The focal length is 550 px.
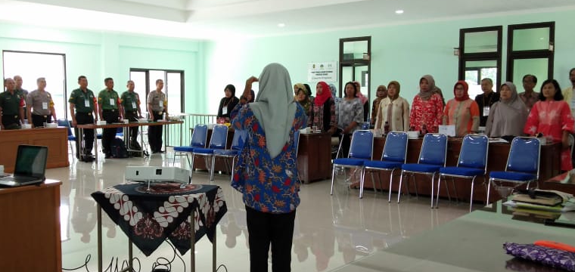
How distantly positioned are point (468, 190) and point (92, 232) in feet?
14.3

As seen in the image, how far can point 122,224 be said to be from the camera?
10.8 ft

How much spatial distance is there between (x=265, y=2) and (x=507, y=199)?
26.2ft

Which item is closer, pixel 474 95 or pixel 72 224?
pixel 72 224

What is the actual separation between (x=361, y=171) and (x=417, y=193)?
75 cm

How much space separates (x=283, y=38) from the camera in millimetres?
14042

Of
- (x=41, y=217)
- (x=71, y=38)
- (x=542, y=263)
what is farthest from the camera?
(x=71, y=38)

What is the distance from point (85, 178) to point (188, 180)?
5436 millimetres

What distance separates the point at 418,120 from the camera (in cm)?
761

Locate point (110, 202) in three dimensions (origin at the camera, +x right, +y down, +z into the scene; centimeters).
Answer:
(-103, 39, 313)

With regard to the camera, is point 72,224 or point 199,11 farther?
point 199,11

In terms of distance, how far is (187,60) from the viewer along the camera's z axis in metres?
15.7

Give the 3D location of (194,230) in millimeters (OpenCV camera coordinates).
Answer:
(-553, 566, 3238)

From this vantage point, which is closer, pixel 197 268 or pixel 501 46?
pixel 197 268

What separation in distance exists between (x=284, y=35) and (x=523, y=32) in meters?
5.74

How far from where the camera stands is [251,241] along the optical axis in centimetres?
308

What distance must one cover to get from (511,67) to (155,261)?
28.4 ft

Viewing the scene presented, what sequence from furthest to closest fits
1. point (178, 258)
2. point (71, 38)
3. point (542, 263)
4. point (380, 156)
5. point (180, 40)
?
point (180, 40) > point (71, 38) > point (380, 156) > point (178, 258) > point (542, 263)

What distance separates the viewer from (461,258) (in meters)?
2.07

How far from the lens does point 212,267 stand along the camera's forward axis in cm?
357

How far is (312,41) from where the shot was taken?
13.4 meters

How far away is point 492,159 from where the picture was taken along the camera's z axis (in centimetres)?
668

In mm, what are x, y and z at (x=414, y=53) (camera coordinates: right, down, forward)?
(2672, -1752, 11752)
